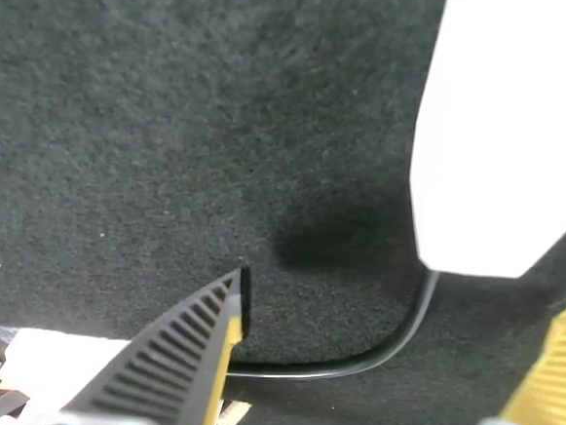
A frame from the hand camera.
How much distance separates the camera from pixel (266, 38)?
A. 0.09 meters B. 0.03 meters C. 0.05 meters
A
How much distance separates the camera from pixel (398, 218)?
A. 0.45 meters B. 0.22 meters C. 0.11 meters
C
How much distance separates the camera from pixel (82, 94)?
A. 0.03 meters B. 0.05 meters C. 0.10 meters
C
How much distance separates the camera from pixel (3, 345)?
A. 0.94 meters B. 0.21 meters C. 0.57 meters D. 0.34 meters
B
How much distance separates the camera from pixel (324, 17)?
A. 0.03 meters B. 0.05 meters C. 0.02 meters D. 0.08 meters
D
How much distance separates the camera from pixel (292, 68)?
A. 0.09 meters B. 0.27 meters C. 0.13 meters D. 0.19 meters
A
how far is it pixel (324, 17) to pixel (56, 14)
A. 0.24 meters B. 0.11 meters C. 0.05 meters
C
